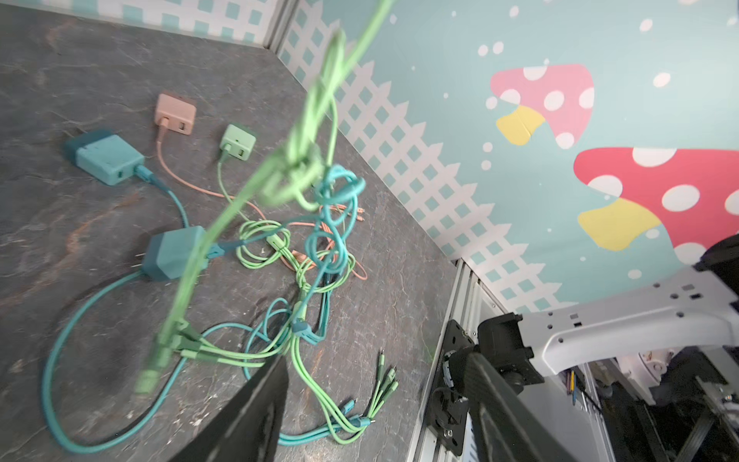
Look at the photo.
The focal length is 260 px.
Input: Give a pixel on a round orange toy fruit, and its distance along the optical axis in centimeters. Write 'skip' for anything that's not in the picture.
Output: skip
